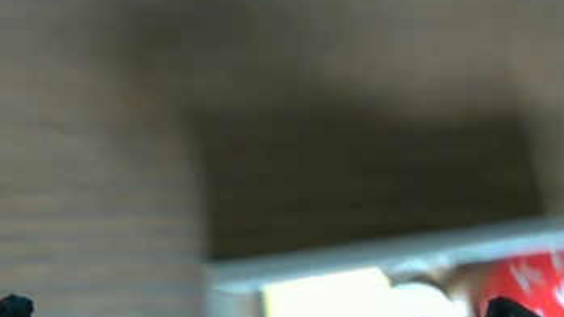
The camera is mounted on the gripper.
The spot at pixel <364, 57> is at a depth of 285 mm.
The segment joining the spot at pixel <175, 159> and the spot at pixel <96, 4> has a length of 91 mm.
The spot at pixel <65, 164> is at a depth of 249 mm.
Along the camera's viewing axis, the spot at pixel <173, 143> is 260 mm out.
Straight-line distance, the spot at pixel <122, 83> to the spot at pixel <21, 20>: 60 mm.
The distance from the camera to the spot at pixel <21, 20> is 255 mm.
